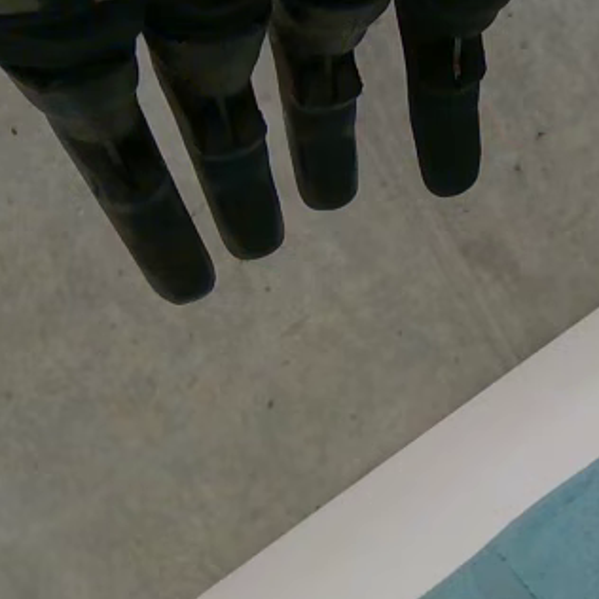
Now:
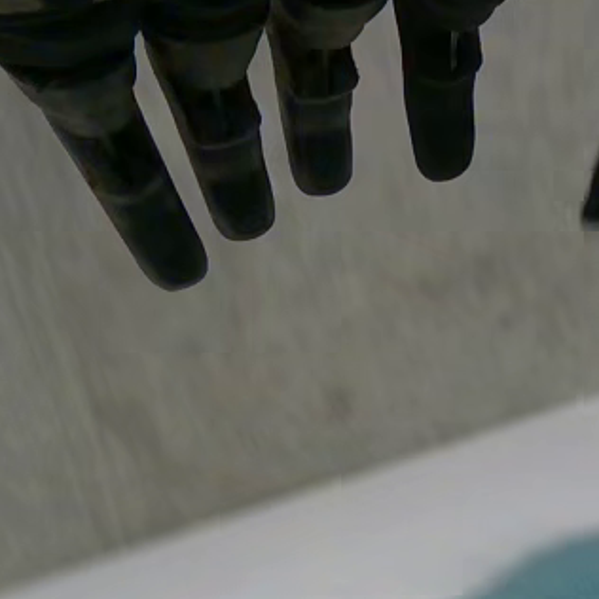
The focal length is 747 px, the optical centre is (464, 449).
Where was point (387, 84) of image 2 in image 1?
out of view
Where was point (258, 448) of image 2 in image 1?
[592, 247]
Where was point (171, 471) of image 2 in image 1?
[532, 286]
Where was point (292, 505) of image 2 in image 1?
out of view
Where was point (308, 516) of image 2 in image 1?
out of view
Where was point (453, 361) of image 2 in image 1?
out of view
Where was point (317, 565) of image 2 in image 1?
out of view
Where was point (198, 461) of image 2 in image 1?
[549, 272]
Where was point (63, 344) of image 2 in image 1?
[426, 202]
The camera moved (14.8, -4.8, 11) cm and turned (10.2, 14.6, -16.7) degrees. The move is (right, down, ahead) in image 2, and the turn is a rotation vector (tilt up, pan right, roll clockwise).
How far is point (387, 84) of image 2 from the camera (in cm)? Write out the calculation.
In image 1: out of view, so can't triangulate
Depth by eye ≈ 67.3 cm
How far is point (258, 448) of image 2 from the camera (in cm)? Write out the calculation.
In image 1: (592, 247)
Lens distortion: small
With the camera's turn undone = (592, 247) rotated by (-10.2, -14.6, 16.7) degrees = (433, 402)
Parallax in x = 433 - 258 = 175 px
Pixels from centre = 433 - 464 = -31 px
Depth = (focal length * move right - pixels from centre * move ahead) / parallax = (747 * 14.8 - (-31) * 11) / 175 = (11055.6 - (-341)) / 175 = 11396.6 / 175 = 65.1 cm
